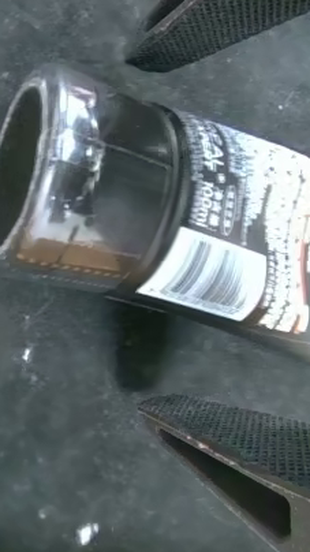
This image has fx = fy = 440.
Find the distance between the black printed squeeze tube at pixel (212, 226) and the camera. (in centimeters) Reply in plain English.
10.2cm, roughly.
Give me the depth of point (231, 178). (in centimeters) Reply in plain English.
Somewhere near 10.5cm.
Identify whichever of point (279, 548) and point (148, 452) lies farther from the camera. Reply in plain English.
I'd go with point (148, 452).
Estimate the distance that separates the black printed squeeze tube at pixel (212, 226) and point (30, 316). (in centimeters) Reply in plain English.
I'd say 5.6cm.
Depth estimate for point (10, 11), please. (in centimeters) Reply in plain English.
I'd say 11.9cm.
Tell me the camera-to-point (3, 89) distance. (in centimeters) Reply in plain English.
That's 11.9cm.
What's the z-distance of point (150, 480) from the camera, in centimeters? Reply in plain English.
Point (150, 480) sits about 13.7cm away.
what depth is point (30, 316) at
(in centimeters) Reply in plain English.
Its depth is about 12.2cm.
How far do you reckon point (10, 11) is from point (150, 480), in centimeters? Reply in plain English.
Best guess: 14.2cm.
